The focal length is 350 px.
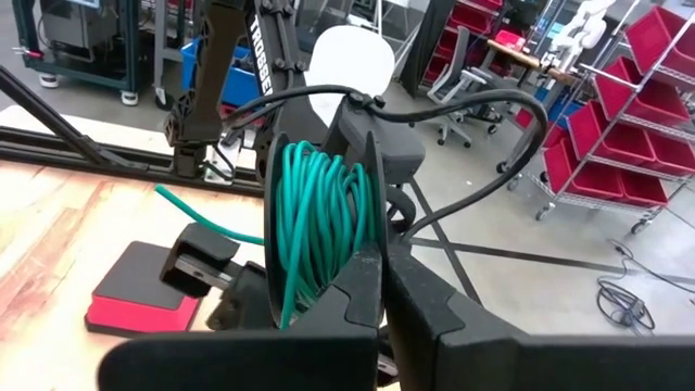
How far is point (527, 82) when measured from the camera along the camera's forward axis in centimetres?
349.6

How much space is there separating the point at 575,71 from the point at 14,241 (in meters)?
3.484

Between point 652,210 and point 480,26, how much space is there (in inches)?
98.93

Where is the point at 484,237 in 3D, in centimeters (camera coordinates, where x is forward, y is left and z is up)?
(233.5, -90.4, -26.1)

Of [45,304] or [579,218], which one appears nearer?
[45,304]

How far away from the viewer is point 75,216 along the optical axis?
52.9 centimetres

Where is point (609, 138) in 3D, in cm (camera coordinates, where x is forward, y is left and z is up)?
(256.1, -191.7, 43.8)

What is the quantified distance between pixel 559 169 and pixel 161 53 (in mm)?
3007

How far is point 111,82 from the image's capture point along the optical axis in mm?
2211

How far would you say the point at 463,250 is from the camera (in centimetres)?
214.0

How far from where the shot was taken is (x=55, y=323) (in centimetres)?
40.1

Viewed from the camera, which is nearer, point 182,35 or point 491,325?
point 491,325

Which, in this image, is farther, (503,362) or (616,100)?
(616,100)

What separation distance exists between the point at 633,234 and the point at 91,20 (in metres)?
4.443

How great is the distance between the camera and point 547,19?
143.56 inches

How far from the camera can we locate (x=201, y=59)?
1.578 feet

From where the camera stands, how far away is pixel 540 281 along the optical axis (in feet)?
6.925

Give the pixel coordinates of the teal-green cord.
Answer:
(320, 212)
